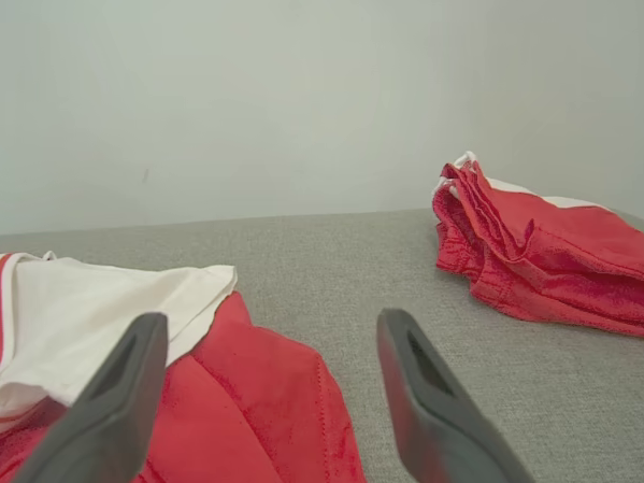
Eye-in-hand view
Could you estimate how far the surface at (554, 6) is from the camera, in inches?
22.6
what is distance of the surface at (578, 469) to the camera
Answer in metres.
0.232
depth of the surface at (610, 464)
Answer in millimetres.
235
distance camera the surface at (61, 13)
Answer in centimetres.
52.7
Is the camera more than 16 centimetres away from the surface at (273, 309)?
Yes.
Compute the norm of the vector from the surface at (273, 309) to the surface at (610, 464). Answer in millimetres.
192
